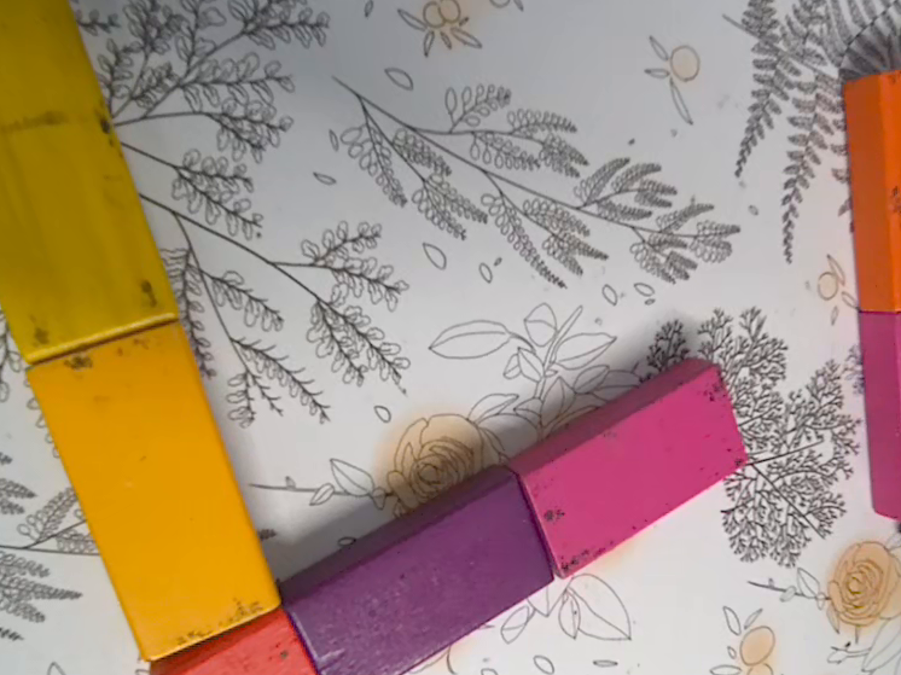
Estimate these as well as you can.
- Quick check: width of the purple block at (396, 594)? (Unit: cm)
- 3.1 cm.
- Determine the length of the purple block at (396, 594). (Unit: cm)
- 5.9 cm.
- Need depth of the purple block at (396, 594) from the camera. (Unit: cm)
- 18.7 cm.
